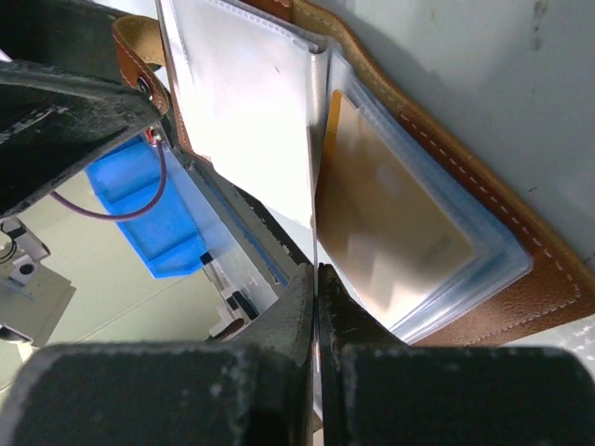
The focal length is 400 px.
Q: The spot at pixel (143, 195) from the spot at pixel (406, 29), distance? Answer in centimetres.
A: 65.5 cm
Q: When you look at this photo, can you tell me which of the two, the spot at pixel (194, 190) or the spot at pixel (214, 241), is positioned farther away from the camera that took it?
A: The spot at pixel (214, 241) is deeper.
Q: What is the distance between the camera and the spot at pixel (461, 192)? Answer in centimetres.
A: Close to 8.7 cm.
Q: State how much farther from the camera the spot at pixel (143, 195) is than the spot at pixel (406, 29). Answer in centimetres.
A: 59.3 cm more distance.
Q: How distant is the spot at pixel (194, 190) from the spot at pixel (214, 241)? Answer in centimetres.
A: That's roughly 11.6 cm.
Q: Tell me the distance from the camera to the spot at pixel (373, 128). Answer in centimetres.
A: 10.1 cm.
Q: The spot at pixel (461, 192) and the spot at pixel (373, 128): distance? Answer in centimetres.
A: Just about 2.8 cm.
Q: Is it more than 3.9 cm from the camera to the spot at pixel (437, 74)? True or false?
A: true
